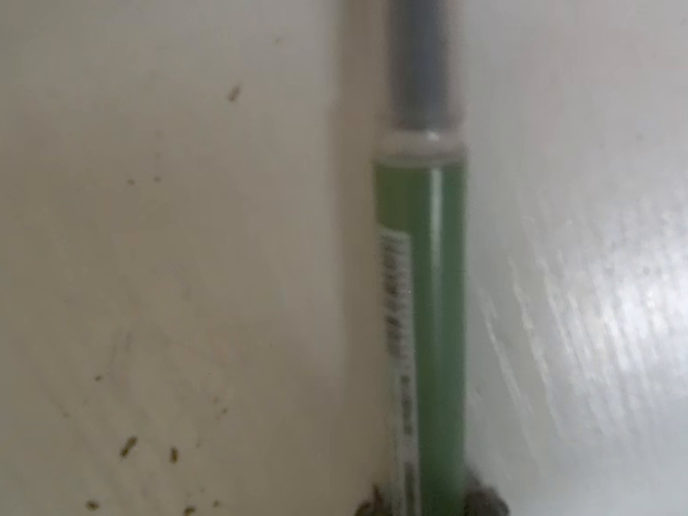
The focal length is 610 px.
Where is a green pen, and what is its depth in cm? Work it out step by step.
Pixel: (416, 176)
Edges: (375, 205), (463, 205)
Size in pixels = 463 - 375 = 88 px
Physical size ~ 1.1 cm
Distance = focal length * physical size / size in pixels = 610 * 1.1 / 88 = 7.6 cm
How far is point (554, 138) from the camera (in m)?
0.080
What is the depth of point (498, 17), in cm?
7.6
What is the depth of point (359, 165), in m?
0.081
